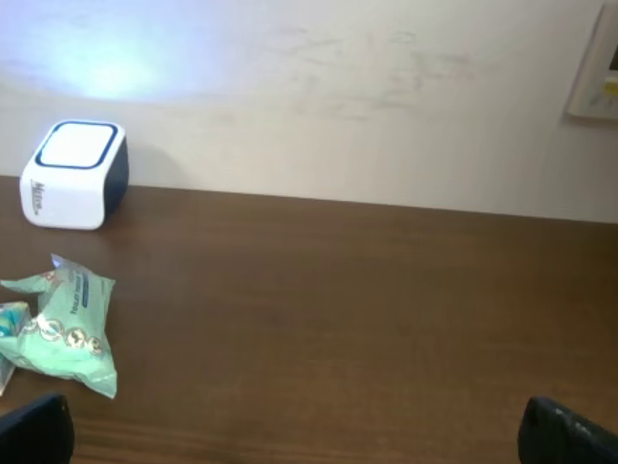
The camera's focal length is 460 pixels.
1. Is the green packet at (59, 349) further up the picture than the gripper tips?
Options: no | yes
yes
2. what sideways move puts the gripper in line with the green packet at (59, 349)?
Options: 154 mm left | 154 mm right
154 mm left
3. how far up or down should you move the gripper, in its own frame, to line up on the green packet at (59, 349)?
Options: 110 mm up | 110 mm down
110 mm down
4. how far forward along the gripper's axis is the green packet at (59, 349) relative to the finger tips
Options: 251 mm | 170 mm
170 mm
